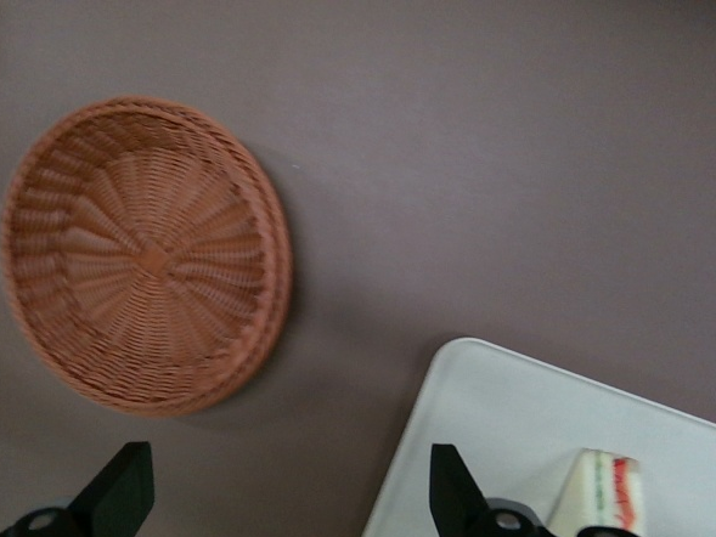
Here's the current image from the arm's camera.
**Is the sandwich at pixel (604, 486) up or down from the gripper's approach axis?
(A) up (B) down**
B

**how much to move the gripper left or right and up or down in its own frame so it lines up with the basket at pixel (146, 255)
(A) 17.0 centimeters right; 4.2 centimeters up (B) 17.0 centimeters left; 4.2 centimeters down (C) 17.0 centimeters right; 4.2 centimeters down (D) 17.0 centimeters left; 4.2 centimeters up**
D

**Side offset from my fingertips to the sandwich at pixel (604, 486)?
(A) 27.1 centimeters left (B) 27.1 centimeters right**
B

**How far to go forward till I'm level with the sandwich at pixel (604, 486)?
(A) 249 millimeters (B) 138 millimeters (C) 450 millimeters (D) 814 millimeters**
A

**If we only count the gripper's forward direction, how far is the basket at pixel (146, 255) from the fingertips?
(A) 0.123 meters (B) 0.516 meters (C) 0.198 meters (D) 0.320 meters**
D

